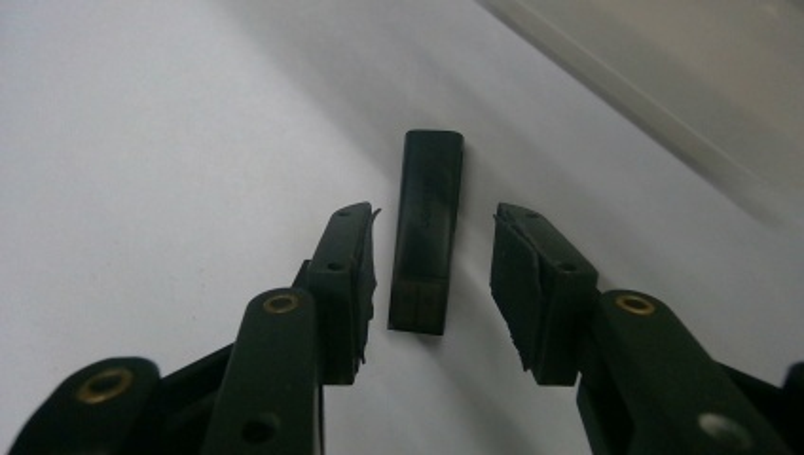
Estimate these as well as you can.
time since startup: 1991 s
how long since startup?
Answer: It's been 1991 s since startup.
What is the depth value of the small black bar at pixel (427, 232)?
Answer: about 11.9 cm
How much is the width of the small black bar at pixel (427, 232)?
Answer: about 1.6 cm
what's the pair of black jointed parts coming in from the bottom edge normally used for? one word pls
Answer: Gripping
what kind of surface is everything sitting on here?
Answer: It's a plain, smooth white or light grey surface.
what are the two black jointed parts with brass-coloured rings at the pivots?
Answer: They're the two fingers of a gripper.
